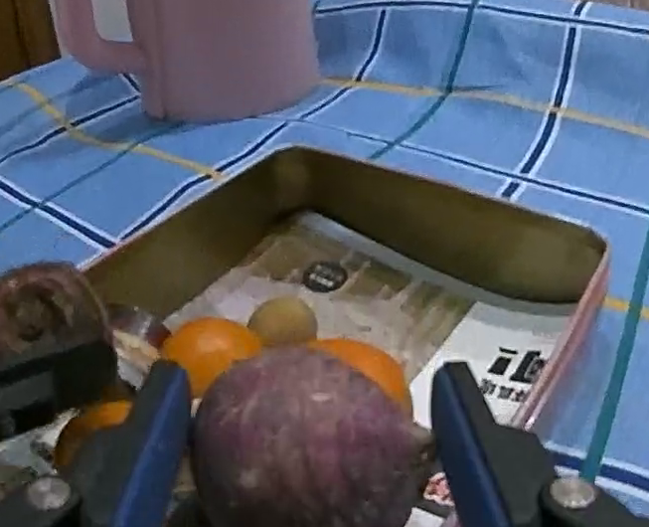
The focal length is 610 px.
Operator: What's the distance from my viewpoint to the surface at column 193, row 127?
A. 40.4 cm B. 21.0 cm
Robot: A
Operator: What is the distance between the camera and the surface at column 464, row 140?
A. 35.2 cm B. 8.2 cm C. 17.0 cm D. 4.0 cm
Robot: A
Operator: Ranking the surface at column 353, row 335 and the surface at column 85, row 146 by distance from the camera, which comes out farther?
A. the surface at column 353, row 335 B. the surface at column 85, row 146
Robot: B
Operator: Distance from the surface at column 353, row 335 to the surface at column 316, row 361?
A. 2.7 cm B. 5.6 cm C. 23.6 cm D. 11.5 cm
Robot: D
Operator: Say which is more distant from the camera: the surface at column 596, row 426 or the surface at column 377, row 417.
A. the surface at column 377, row 417 B. the surface at column 596, row 426
Robot: B
Operator: Guess how far the surface at column 316, row 361 is from the lens.
A. 109.4 cm B. 11.7 cm C. 24.6 cm D. 51.9 cm
Robot: B
